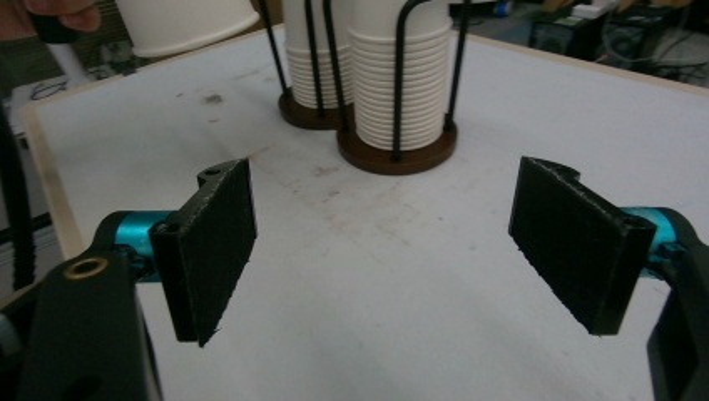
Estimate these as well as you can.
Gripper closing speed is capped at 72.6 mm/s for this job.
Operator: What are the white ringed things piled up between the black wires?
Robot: They're stacked white paper cups.
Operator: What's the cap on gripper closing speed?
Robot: The closing speed is capped at 72.6 mm/s.
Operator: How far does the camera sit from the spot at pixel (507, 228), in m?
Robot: 0.242
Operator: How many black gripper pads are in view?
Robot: Two
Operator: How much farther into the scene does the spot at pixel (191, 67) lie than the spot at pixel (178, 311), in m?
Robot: 0.441
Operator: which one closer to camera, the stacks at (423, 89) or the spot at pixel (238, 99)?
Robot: stacks at (423, 89)
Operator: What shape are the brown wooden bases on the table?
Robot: Round, like discs
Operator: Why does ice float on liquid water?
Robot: Ice is less dense than liquid water because water expands when it freezes.
